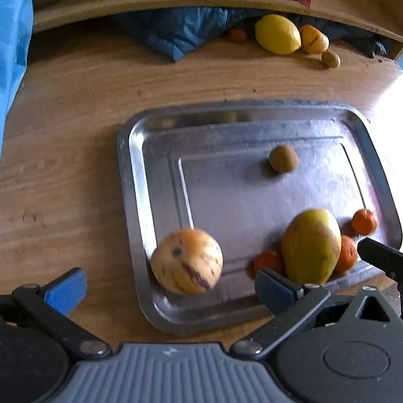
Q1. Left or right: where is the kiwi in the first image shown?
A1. right

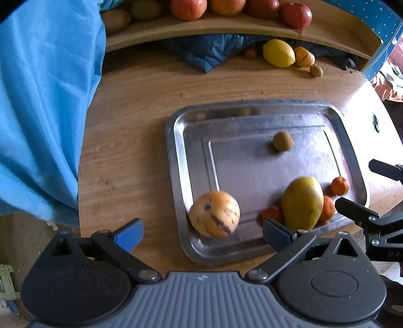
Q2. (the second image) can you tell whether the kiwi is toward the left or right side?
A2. right

